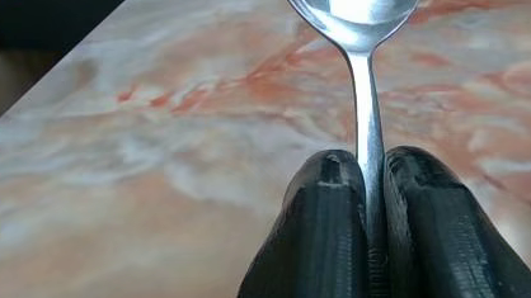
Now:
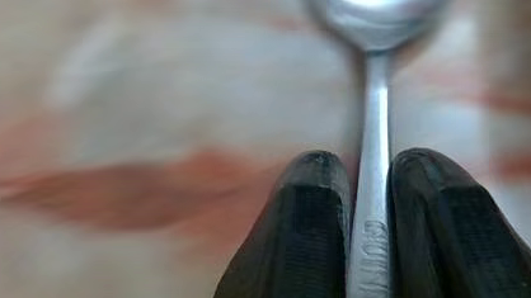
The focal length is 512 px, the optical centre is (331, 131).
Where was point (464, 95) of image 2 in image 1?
hidden
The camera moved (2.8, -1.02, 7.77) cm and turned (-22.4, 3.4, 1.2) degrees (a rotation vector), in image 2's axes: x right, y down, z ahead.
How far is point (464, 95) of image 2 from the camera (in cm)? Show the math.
Same point in image 1: hidden, so can't triangulate
Depth by eye ≈ 12.4 cm
